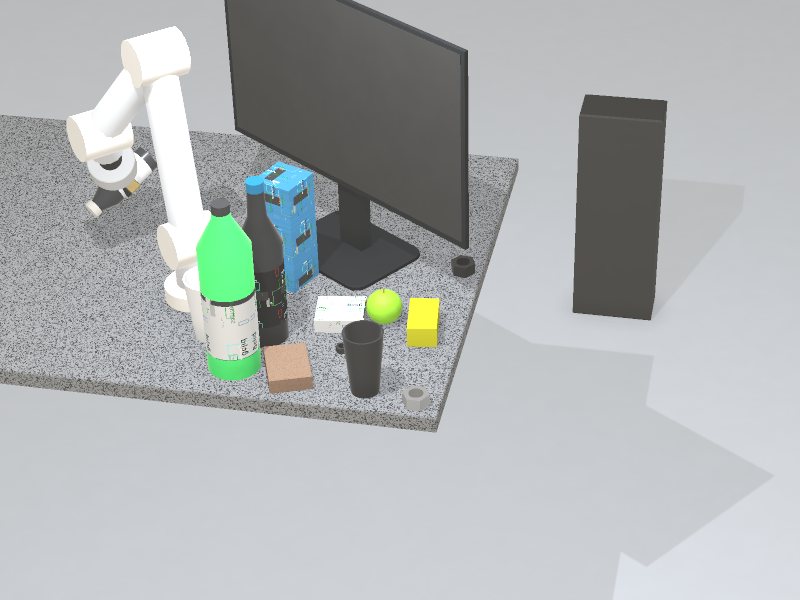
Prompt: Tell me which of the bottle located at column 266, row 266 and the point at column 470, row 165 is more distant from the lens.
Response: Looks like the point at column 470, row 165.

Prompt: What's the camera's distance to the box located at column 287, row 368?
Response: 3.04 metres or so.

Prompt: Depth estimate for the nut located at column 416, row 398, please.
Response: It's roughly 2.97 metres from the lens.

